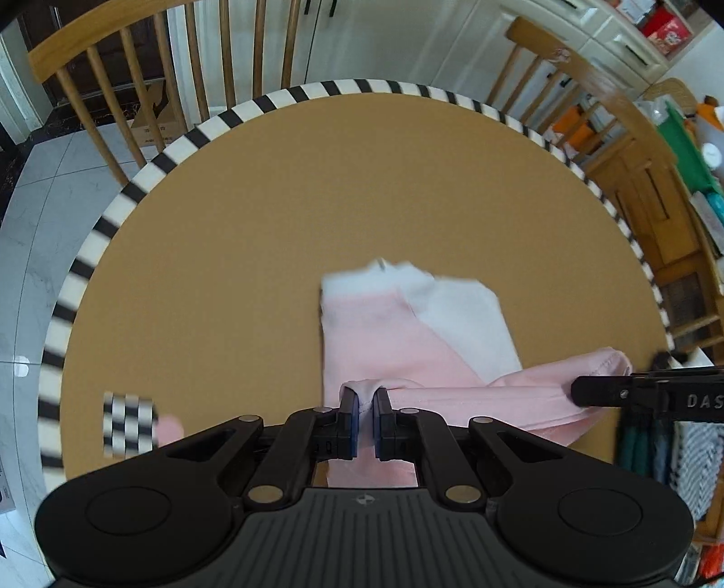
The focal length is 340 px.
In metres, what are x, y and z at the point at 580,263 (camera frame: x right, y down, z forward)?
(0.316, -0.076, 0.414)

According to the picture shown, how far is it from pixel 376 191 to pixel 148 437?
332 mm

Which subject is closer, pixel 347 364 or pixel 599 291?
pixel 347 364

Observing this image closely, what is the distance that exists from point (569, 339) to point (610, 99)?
579 mm

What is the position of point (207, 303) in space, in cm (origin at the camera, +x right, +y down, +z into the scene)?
(-13.7, -1.1, 27.9)

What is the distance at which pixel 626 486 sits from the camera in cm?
4.9

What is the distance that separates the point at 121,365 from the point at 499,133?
1.868 feet

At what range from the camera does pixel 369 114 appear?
1.242 feet

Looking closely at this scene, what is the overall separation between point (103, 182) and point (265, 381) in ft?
5.07

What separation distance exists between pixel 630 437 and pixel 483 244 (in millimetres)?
339

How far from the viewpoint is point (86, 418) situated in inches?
8.79

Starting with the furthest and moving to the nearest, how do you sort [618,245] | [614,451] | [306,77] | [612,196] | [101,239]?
[306,77] → [612,196] → [618,245] → [614,451] → [101,239]

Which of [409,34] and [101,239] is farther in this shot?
[409,34]

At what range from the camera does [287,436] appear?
3.30 inches

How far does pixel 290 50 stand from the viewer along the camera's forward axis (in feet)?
1.49

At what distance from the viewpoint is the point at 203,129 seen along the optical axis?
0.32 metres

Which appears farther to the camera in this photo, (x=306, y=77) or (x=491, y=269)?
(x=306, y=77)

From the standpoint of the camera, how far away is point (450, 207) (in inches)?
14.57

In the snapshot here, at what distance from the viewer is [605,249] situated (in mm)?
443

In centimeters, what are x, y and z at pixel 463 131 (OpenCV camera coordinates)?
(14.3, -26.1, 41.6)

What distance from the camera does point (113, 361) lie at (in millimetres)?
244

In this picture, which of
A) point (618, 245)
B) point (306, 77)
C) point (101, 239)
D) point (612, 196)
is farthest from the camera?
point (306, 77)

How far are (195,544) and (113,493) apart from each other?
0.02 metres
